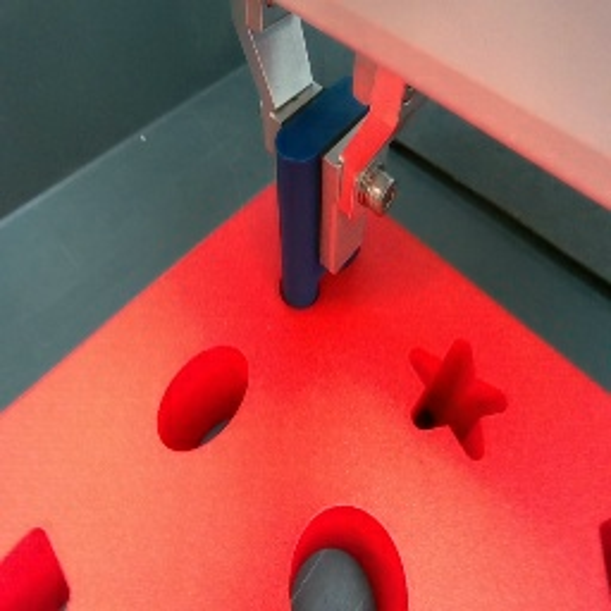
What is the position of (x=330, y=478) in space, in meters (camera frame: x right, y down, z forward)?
(0.011, 0.044, 0.125)

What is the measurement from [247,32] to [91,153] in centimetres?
21.4

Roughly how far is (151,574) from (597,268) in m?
0.265

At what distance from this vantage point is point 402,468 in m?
0.127

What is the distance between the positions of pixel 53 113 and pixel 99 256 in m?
0.086

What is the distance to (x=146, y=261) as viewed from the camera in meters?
0.233

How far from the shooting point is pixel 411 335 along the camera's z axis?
0.500ft

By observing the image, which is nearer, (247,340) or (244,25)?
(244,25)

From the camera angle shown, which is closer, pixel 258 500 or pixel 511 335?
pixel 258 500

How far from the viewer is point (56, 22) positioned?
0.236 m

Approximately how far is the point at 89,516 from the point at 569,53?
0.487ft

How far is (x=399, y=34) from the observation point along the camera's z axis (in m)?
0.072

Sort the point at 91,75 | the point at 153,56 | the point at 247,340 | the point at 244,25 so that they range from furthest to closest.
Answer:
the point at 153,56 → the point at 91,75 → the point at 247,340 → the point at 244,25

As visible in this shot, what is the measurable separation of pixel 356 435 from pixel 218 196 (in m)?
0.177

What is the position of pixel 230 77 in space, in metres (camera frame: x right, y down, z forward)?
(-0.062, -0.155, 0.335)

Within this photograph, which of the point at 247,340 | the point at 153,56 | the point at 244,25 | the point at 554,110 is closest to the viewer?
the point at 554,110

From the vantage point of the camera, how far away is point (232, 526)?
0.118m

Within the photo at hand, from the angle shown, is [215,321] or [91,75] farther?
[91,75]

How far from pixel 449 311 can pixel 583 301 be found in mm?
129

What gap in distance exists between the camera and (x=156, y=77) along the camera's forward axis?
11.45 inches

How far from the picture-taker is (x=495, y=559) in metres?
0.114

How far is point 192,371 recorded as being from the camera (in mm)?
148

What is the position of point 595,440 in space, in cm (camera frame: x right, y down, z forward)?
(10.7, 3.7, 13.3)
